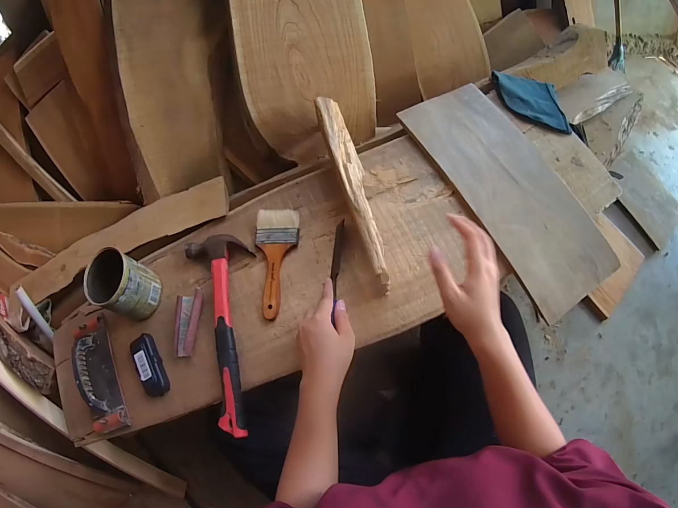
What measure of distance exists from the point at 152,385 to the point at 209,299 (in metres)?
0.183

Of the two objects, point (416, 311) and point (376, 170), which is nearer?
point (416, 311)

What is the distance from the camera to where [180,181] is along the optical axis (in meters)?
0.663

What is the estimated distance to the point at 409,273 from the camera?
0.544 meters

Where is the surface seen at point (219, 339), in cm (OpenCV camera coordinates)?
(-19.0, 13.4, 52.1)

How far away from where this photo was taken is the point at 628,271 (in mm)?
747

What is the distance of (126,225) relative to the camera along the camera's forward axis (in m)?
0.641

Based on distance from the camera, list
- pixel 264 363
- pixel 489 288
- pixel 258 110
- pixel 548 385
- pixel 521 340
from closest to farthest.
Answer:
1. pixel 489 288
2. pixel 264 363
3. pixel 521 340
4. pixel 258 110
5. pixel 548 385

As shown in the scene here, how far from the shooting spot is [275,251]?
57.4 cm

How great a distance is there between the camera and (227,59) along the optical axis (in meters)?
0.593

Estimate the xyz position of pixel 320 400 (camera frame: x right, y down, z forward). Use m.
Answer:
(-0.026, 0.187, 0.420)

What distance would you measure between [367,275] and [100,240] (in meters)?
0.587

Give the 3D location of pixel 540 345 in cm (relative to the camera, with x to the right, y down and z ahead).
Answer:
(49.6, 22.6, 74.2)

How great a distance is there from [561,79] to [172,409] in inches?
46.37

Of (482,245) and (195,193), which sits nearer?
(482,245)

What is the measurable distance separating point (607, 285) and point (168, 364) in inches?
41.17

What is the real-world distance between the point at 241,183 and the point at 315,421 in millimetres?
516

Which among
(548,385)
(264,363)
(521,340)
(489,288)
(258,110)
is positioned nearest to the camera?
(489,288)

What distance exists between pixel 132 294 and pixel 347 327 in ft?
1.172

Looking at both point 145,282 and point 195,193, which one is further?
point 195,193

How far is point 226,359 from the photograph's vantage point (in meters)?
0.508

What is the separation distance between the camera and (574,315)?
74.3cm

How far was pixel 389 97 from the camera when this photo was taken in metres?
0.764
